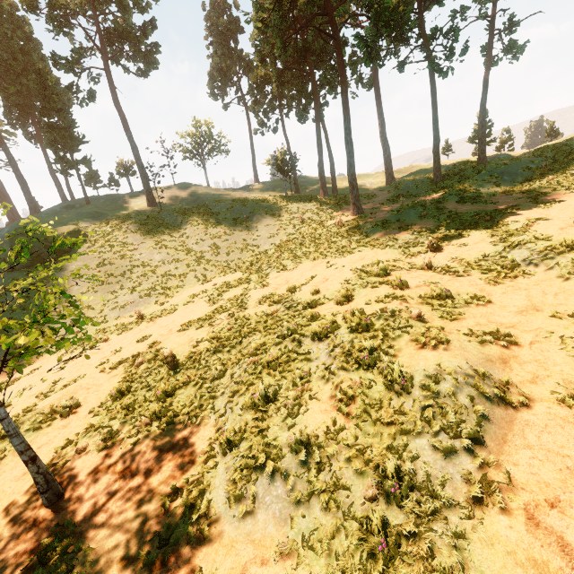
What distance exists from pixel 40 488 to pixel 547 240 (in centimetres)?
1771

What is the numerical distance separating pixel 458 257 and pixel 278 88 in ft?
113

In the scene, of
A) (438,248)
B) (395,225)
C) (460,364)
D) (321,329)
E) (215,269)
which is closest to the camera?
(460,364)

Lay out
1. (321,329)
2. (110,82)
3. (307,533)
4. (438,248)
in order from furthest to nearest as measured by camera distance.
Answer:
(110,82), (438,248), (321,329), (307,533)

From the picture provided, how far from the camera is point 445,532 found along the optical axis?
4062 millimetres

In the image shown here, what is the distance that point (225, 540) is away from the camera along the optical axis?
17.0 feet

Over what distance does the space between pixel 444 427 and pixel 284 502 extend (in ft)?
10.5

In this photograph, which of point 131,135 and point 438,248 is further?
point 131,135

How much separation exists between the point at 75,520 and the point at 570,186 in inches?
1097

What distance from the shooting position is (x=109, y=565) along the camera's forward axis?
548cm

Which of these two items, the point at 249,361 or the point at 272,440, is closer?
the point at 272,440

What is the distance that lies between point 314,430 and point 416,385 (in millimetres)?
2362

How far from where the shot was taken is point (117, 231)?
1160 inches

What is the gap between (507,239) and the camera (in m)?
12.5

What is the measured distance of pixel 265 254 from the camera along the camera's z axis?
24391mm

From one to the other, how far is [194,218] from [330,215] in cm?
1438

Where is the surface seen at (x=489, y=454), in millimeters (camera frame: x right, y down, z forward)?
(3276, 2709, 4648)

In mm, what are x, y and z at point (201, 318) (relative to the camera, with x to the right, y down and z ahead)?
(-4449, 1654, 14906)

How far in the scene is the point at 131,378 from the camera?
11438mm

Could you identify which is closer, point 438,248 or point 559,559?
point 559,559

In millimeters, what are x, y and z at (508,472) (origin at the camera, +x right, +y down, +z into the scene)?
(3378, 2818, 4367)

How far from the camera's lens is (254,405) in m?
7.79

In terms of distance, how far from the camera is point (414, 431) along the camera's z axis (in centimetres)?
528
